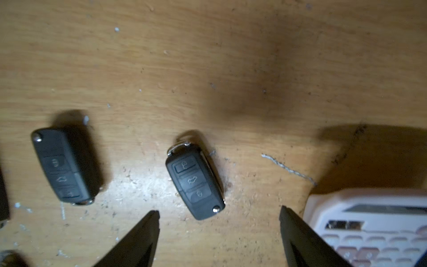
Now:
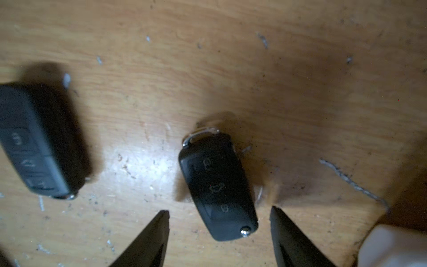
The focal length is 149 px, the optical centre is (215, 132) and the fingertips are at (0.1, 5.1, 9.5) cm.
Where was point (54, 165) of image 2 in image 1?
[80, 178]
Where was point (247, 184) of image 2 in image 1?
[214, 176]
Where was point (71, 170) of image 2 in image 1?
[90, 182]
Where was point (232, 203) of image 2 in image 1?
[204, 190]
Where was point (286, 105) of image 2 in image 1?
[232, 121]
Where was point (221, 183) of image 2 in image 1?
[195, 176]
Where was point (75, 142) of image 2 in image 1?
[92, 161]
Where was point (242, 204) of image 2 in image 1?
[211, 189]
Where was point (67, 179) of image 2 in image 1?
[88, 188]
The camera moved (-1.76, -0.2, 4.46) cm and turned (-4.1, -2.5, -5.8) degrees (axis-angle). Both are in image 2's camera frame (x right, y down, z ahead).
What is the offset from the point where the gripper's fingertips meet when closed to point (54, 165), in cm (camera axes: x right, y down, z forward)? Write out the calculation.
Match in image 1: (80, 178)
Lens distortion: small
Corrected for the turn = (80, 178) rotated by (4.1, 2.5, 5.8) degrees = (90, 152)
Parallax in x = 90 - 54 = 36 px
Pixels from centre = 90 - 215 = -125 px
Depth = (focal length * move right - pixels from centre * move ahead) / parallax = (149 * (-1.76) - (-125) * 4.46) / 36 = (-262.24 - (-557.5)) / 36 = 295.26 / 36 = 8.2 cm
Right of the camera = (x - centre x) * depth / focal length = (54 - 215) * 8.2 / 149 = -8.9 cm
Down from the camera = (y - centre y) * depth / focal length = (165 - 132) * 8.2 / 149 = 1.8 cm
Offset = (right, down, depth) - fingertips = (-8.9, 1.8, 8.2) - (0.1, 5.1, 9.5) = (-9.0, -3.3, -1.3) cm
Between the fingers? no
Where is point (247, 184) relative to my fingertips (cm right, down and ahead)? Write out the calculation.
Match in image 1: (214, 176)
Lens distortion: small
Corrected for the turn = (214, 176) rotated by (4.1, 2.5, 5.8) degrees = (217, 165)
Parallax in x = 217 - 247 = -30 px
Pixels from centre = 217 - 215 = 2 px
Depth = (focal length * move right - pixels from centre * move ahead) / parallax = (149 * (-1.76) - 2 * 4.46) / (-30) = (-262.24 - 8.92) / (-30) = -271.16 / (-30) = 9.0 cm
Right of the camera: about 1.9 cm
Down from the camera: about 2.9 cm
Offset = (right, down, depth) - fingertips = (1.9, 2.9, 9.0) - (0.1, 5.1, 9.5) = (1.8, -2.2, -0.5) cm
Between the fingers? no
